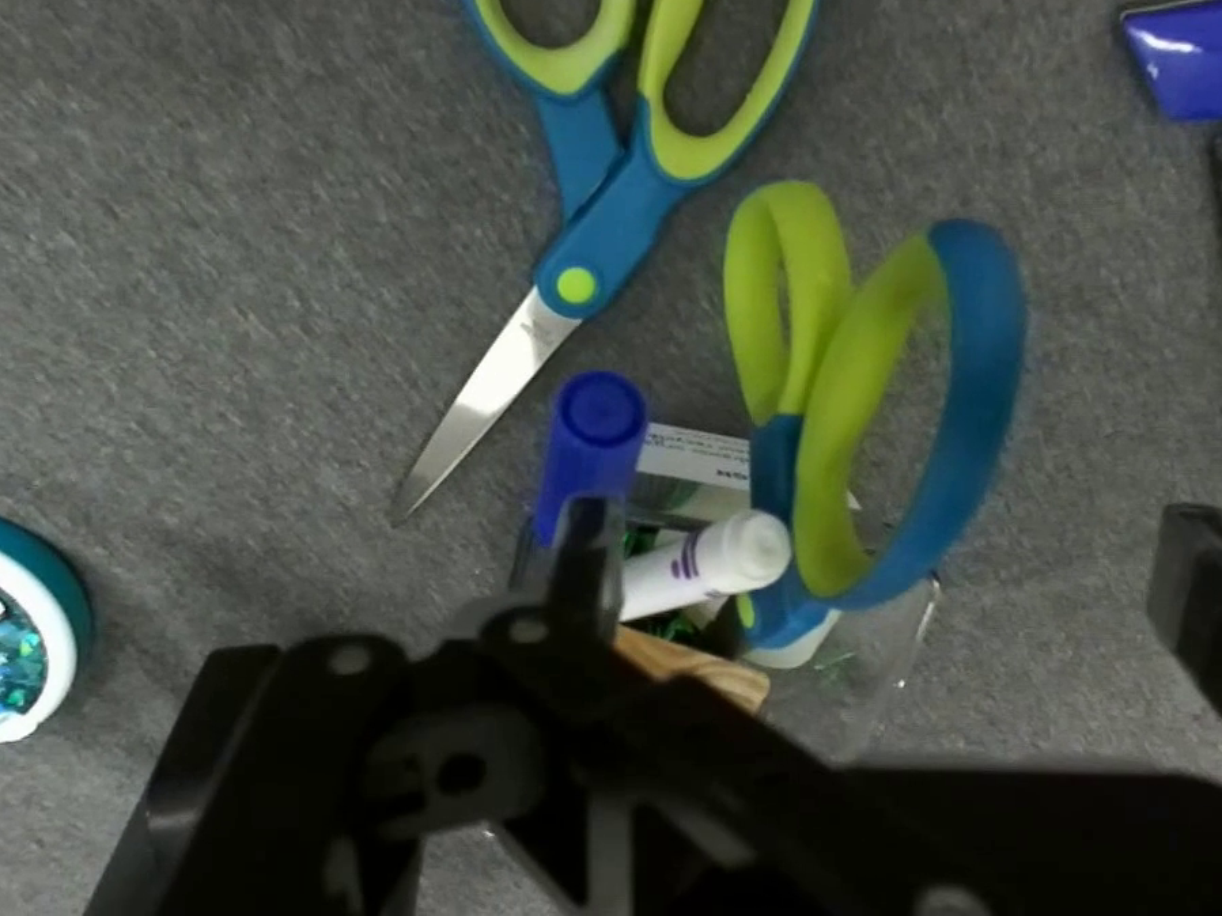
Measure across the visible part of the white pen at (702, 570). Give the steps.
Actual size ≈ 1.5 cm
Opposite edges: (693, 533), (710, 601)
Size in the image = √((710 - 693)² + (601 - 533)²) = 70 px
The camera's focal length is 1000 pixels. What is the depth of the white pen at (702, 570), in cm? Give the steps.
Distance = focal length × actual size / size in the image = 1000 × 1.5 / 70 = 21.4 cm
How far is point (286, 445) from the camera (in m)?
0.288
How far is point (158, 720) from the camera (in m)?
0.327
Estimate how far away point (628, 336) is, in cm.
28.4
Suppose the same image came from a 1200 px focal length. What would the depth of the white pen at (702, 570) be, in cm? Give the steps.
Distance = focal length × actual size / size in the image = 1200 × 1.5 / 70 = 25.7 cm
